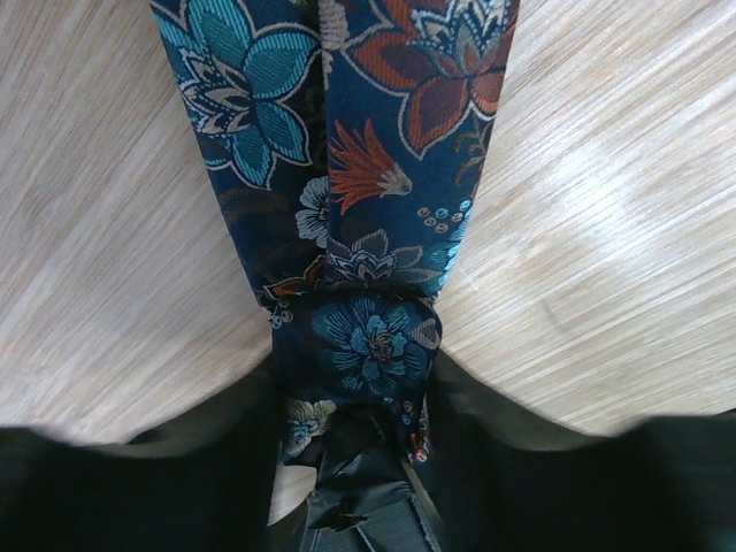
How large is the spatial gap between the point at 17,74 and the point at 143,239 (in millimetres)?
42

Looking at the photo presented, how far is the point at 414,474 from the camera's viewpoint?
0.108 m

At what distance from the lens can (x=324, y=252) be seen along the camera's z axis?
0.096 metres

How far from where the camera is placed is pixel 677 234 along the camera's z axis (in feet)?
0.424

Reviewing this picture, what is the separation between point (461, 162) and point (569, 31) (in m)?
0.035

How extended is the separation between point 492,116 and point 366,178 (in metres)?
0.023

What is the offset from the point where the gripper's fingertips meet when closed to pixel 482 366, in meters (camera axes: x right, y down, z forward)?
(0.047, 0.016, 0.026)

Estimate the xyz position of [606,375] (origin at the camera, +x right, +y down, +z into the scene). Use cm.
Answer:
(10.2, 4.2, 19.3)

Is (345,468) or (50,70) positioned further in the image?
(345,468)

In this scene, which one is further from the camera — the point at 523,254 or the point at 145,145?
the point at 523,254

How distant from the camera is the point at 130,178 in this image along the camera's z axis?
3.85 inches

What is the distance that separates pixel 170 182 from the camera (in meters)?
0.099

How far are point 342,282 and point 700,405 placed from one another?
231 millimetres

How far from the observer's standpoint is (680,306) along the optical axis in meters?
0.158

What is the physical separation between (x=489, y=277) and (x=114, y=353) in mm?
122

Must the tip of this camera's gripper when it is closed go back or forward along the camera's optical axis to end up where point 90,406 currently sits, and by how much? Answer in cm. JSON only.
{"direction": "forward", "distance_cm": 2.1}

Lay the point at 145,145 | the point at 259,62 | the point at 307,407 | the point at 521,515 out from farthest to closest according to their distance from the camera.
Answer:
the point at 307,407
the point at 145,145
the point at 259,62
the point at 521,515

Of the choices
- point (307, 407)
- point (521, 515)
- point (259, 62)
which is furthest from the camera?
point (307, 407)

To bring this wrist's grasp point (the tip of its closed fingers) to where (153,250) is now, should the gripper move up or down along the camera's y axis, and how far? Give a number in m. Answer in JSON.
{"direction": "up", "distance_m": 0.025}

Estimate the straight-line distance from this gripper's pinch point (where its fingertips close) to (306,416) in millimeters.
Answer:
41

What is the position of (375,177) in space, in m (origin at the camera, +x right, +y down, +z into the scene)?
(0.001, -0.017, 0.078)

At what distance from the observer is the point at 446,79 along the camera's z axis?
0.067 meters

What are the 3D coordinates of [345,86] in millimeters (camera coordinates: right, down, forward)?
(-3, -29, 67)

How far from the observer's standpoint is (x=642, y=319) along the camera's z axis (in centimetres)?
16.1

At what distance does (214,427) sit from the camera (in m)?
0.068
